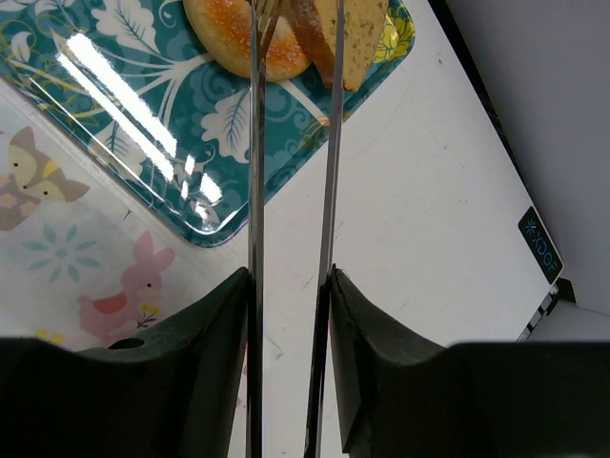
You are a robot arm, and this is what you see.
The depth at pixel (296, 93) is 292 mm.
The straight-line distance between pixel (242, 94) and pixel (24, 271) is 185 mm.
From where the picture was taken, pixel (242, 94) is about 274 mm away.
From the lens, pixel (24, 271) is about 229 mm away.
When pixel (408, 335) and pixel (497, 205) are compared by camera distance, the farther is pixel (497, 205).
The range from the camera to pixel (409, 156) is 353 mm.
Measured from the camera, pixel (199, 354) is 76 mm away.
